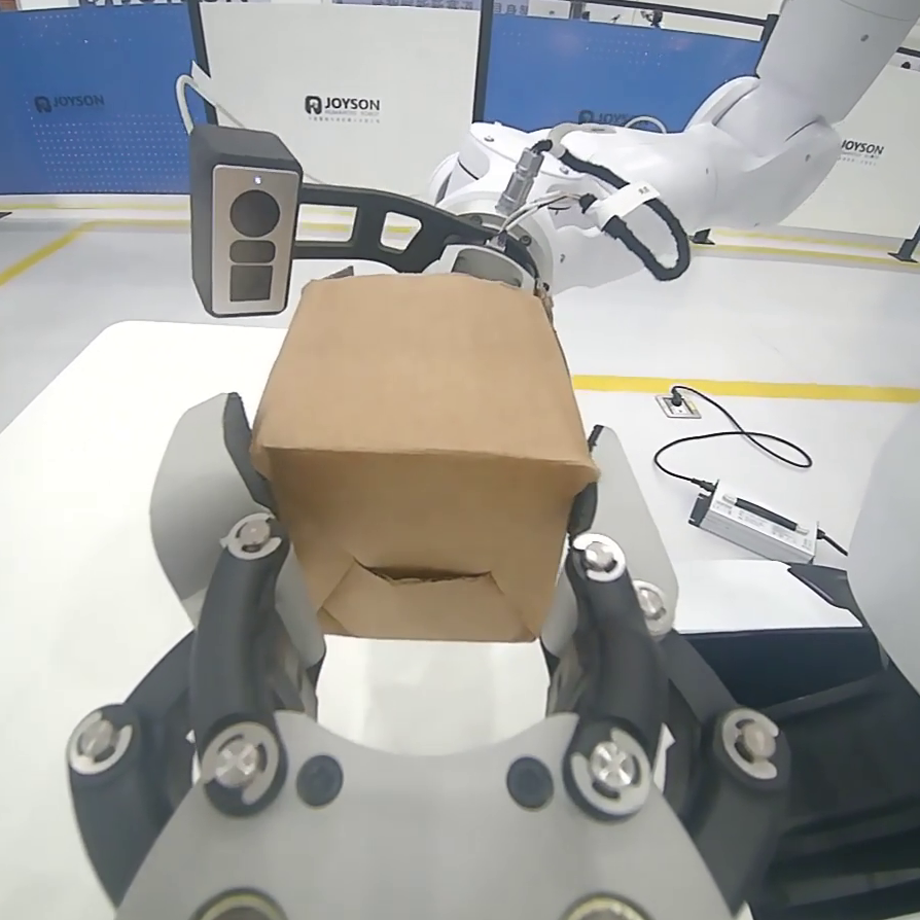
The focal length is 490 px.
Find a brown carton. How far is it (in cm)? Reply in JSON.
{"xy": [420, 447], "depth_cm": 9.7}
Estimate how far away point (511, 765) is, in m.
0.060
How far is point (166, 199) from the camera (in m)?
2.903
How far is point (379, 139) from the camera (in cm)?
268.3
